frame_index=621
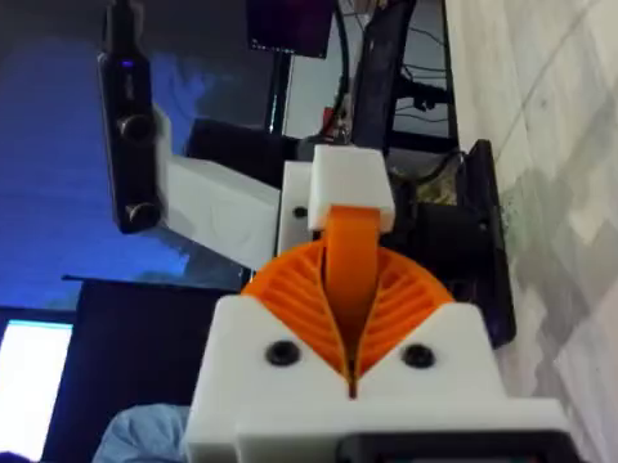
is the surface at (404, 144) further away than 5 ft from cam yes
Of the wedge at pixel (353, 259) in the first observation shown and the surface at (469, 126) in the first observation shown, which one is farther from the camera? surface at (469, 126) in the first observation shown
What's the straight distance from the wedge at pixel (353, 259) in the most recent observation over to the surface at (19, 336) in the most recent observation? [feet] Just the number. 8.7
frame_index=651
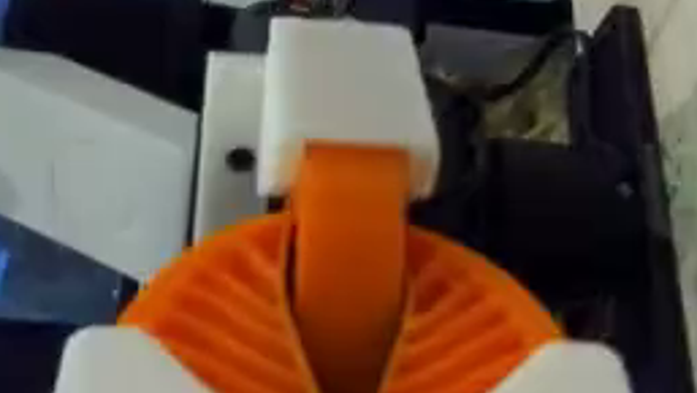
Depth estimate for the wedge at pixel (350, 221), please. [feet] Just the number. 0.6
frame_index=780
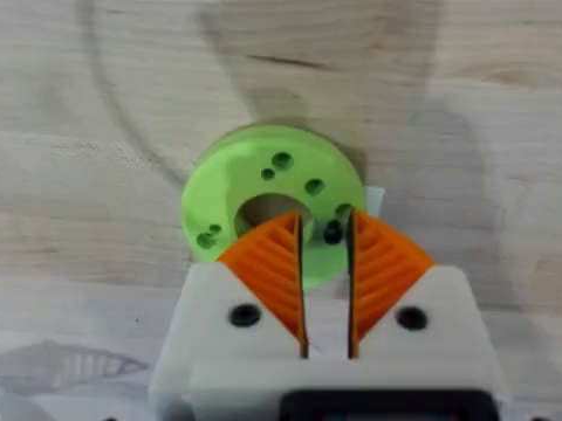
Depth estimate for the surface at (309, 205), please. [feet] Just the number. 0.7
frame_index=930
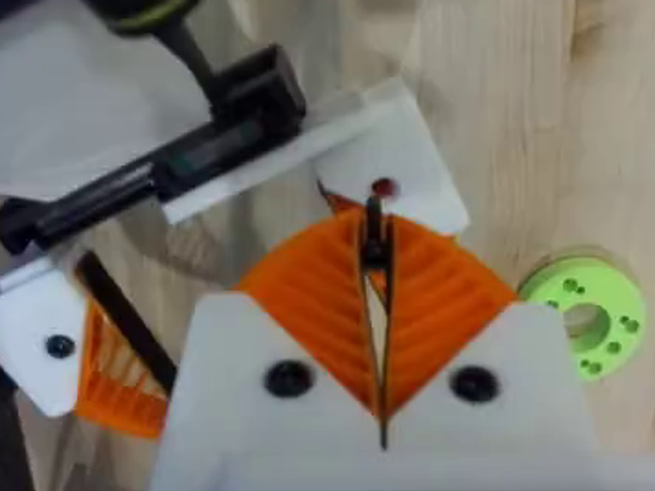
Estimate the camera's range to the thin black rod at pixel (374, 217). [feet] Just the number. 0.6
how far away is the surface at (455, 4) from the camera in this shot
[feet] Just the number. 1.2
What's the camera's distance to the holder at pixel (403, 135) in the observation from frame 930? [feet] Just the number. 0.7
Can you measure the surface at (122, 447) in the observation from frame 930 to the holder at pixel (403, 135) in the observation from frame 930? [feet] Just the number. 1.2
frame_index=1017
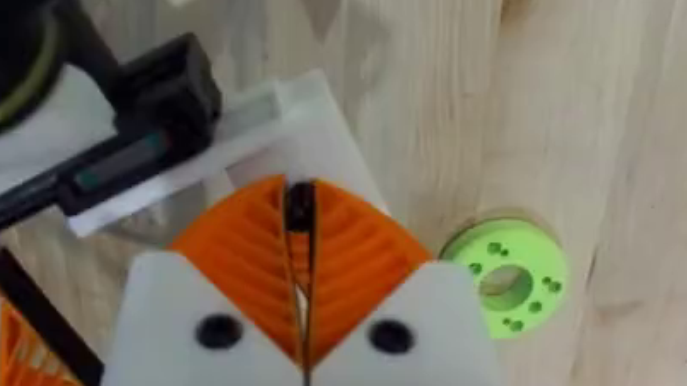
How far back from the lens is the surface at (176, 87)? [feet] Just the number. 0.6
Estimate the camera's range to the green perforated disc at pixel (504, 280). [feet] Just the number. 1.5
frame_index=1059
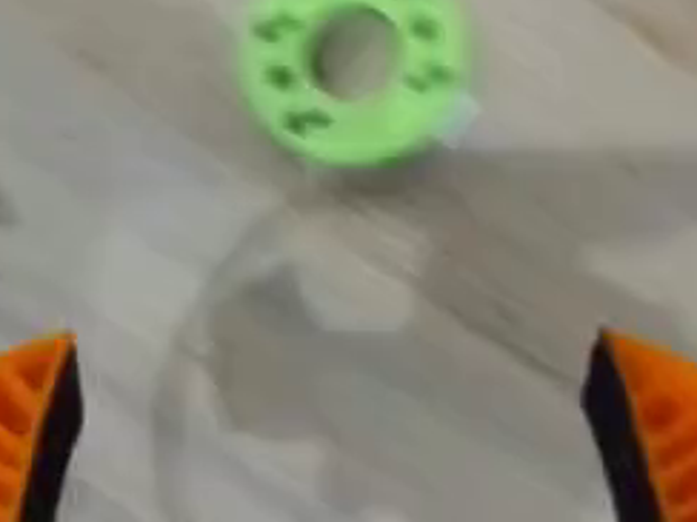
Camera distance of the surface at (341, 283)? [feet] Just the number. 1.4
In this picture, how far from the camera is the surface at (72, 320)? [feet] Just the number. 1.4
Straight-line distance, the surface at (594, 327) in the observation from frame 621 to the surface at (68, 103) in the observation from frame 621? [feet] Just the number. 9.5
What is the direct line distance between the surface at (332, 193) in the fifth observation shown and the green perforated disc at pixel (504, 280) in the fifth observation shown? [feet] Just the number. 1.0
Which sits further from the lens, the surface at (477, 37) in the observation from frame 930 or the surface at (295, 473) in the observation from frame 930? surface at (477, 37) in the observation from frame 930
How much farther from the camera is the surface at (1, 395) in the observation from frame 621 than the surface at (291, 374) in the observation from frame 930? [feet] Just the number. 7.0
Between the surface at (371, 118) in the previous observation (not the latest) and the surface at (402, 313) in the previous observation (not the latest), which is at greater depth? surface at (371, 118) in the previous observation (not the latest)
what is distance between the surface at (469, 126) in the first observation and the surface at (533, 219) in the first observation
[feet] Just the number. 0.6
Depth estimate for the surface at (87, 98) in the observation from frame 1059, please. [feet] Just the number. 1.4
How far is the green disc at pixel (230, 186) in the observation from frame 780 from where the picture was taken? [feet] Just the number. 0.6
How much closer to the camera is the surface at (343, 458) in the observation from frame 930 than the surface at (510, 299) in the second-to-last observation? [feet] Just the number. 1.1
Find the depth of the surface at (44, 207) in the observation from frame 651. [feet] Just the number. 1.0
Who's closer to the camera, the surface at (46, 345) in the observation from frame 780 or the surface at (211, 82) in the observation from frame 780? surface at (211, 82) in the observation from frame 780
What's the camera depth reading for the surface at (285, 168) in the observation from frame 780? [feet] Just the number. 0.6
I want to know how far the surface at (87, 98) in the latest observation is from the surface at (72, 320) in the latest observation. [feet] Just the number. 0.3
